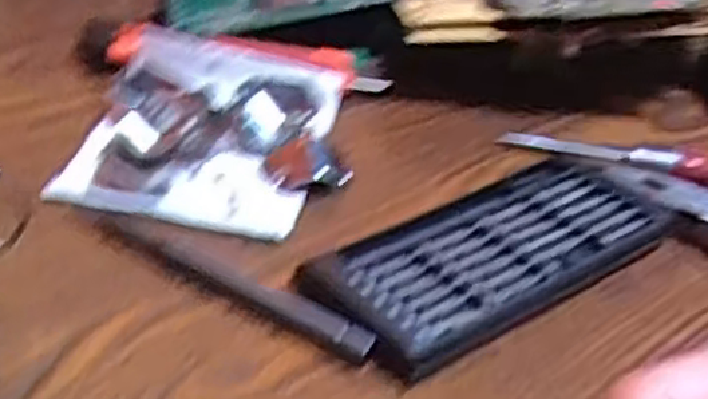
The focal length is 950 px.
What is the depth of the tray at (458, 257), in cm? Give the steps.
Endpoints: (294, 284), (668, 214)
Actual size ≈ 15.3 cm
Size in pixels = √((668 - 294)² + (284 - 214)²) = 380 px
Depth = focal length × actual size / size in pixels = 950 × 15.3 / 380 = 38.2 cm
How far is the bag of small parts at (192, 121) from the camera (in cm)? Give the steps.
Endpoints: (82, 141), (306, 197)
Actual size ≈ 10.6 cm
Size in pixels = √((306 - 82)² + (197 - 141)²) = 231 px
Depth = focal length × actual size / size in pixels = 950 × 10.6 / 231 = 43.6 cm
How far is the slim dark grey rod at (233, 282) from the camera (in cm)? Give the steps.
Endpoints: (106, 215), (371, 355)
Actual size ≈ 11.3 cm
Size in pixels = √((371 - 106)² + (355 - 215)²) = 300 px
Depth = focal length × actual size / size in pixels = 950 × 11.3 / 300 = 35.8 cm
